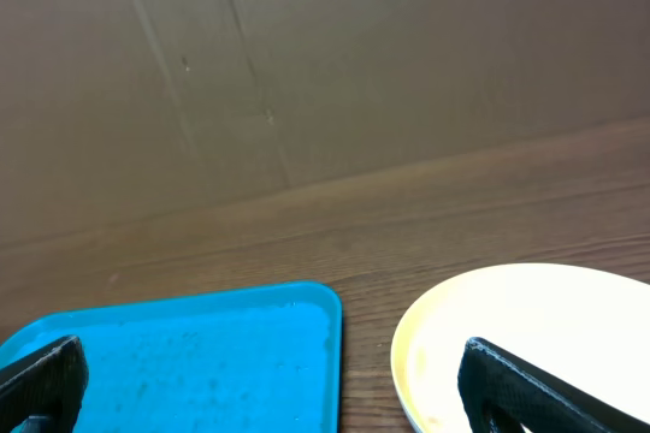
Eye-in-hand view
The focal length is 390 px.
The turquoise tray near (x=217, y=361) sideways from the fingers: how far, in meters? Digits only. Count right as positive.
-0.050
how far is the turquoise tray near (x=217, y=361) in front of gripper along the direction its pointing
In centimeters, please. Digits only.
19.3
